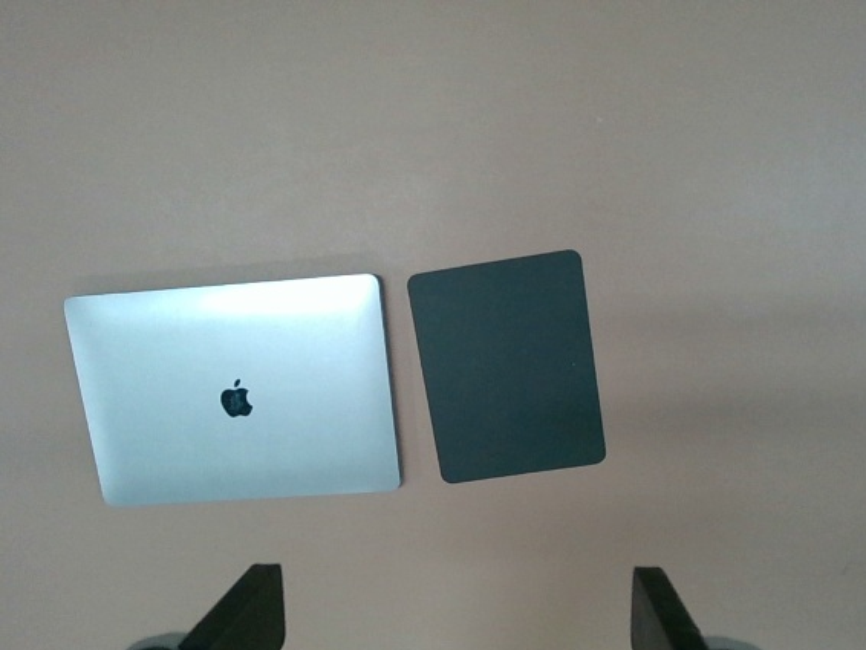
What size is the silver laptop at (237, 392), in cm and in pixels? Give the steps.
Physical size ~ 30.7 cm
Endpoints: (84, 404), (389, 381)
Apparent size = sqrt((389 - 84)**2 + (404 - 381)**2) = 306 px
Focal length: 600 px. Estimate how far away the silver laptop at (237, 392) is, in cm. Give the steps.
Distance from the camera = focal length * physical size / apparent size = 600 * 30.7 / 306 = 60.2 cm
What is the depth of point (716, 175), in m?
0.534
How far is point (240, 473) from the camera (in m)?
0.590
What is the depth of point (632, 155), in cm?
53.2
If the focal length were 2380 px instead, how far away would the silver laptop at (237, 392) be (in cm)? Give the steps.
Distance from the camera = focal length * physical size / apparent size = 2380 * 30.7 / 306 = 238.8 cm
